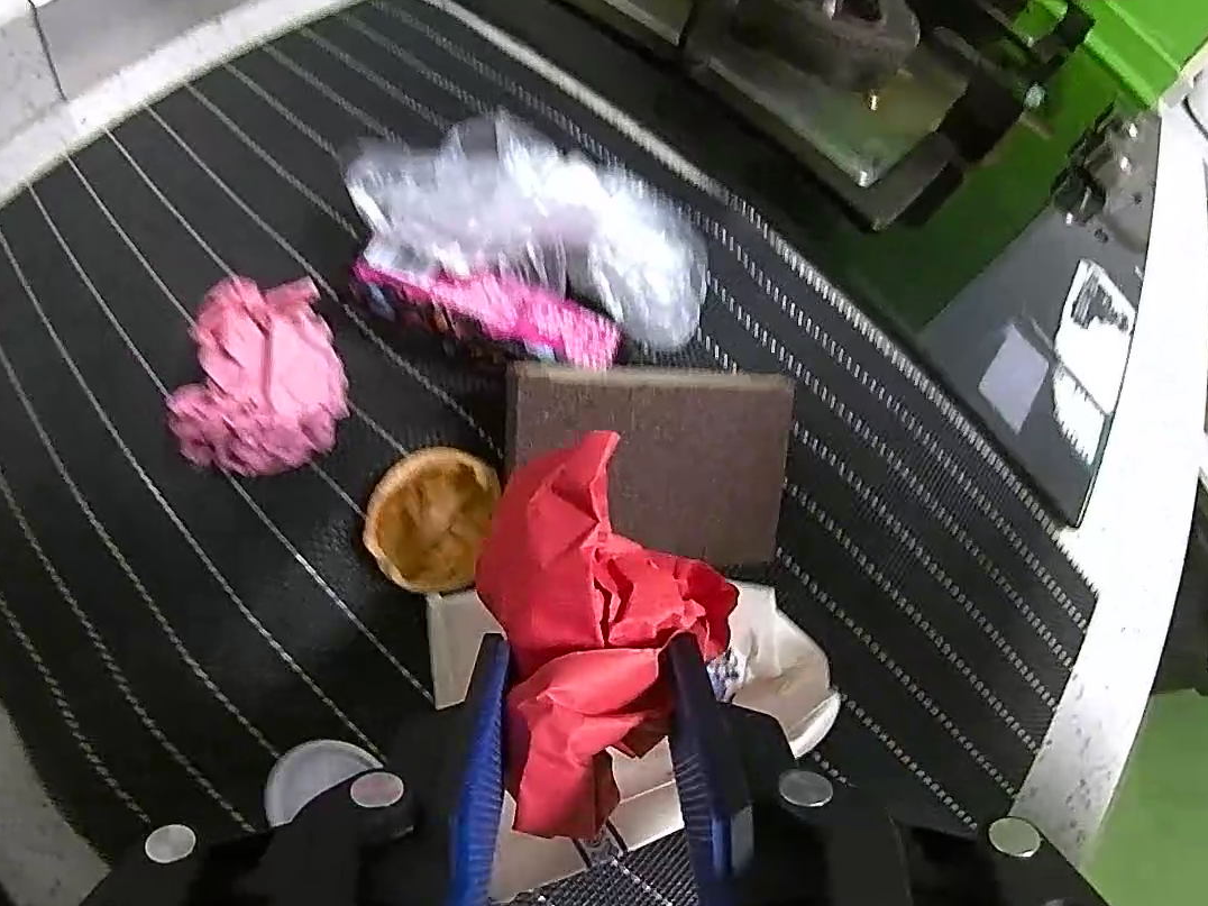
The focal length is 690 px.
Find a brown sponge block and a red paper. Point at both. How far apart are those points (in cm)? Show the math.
Brown sponge block: at (696, 472), depth: about 17.0 cm
Red paper: at (584, 603), depth: about 11.1 cm
Difference in the image plane: about 3.6 cm
Depth difference = 17.0 - 11.1 = 5.9 cm
Total distance = sqrt(difference in the image plane^2 + depth difference^2) = sqrt(3.6^2 + 5.9^2) = 6.9 cm
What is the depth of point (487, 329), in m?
0.18
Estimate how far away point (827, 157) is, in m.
0.27
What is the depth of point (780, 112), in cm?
26.9
